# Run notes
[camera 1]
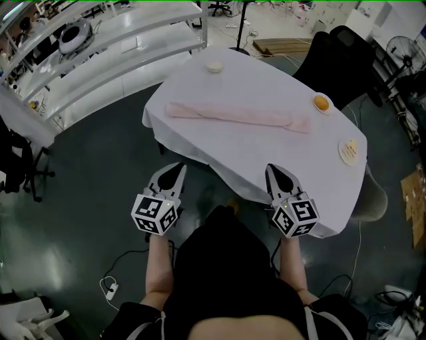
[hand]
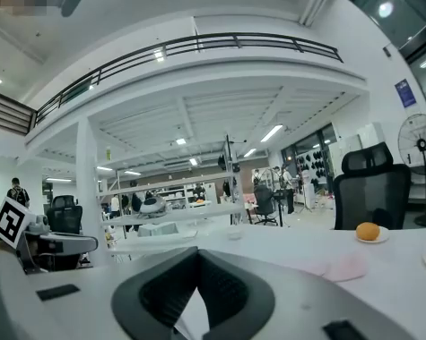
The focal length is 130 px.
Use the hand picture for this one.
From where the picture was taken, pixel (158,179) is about 4.6 m away.
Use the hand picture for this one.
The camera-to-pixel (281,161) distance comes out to 4.7 m.
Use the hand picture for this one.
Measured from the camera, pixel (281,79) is 1.8 m away.
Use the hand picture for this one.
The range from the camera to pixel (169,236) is 1.9 m.
